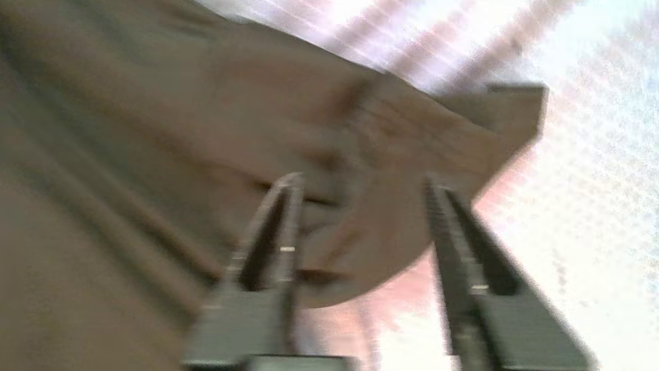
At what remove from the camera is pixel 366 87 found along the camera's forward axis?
180 millimetres

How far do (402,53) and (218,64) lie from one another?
9.5 centimetres

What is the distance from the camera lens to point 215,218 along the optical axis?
0.203 metres

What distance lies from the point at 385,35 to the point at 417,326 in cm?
18.1

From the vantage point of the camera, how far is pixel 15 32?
173 millimetres

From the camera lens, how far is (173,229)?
207 mm

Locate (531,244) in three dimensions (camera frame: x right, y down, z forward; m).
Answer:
(0.121, 0.036, 0.204)

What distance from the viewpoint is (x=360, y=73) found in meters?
0.180

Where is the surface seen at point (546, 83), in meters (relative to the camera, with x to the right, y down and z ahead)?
(0.117, -0.055, 0.182)

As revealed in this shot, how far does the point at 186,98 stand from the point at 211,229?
7.7 centimetres

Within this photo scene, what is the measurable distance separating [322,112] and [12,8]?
16.0cm

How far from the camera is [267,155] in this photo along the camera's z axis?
0.185 metres

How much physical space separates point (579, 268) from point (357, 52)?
0.186 meters

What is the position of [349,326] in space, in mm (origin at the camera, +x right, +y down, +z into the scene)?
(14, 94, 230)

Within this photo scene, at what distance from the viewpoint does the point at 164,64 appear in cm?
17.6

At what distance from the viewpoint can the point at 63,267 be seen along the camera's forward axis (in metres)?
0.216

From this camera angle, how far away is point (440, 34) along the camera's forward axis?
0.176 metres

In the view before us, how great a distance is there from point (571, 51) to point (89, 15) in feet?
0.810
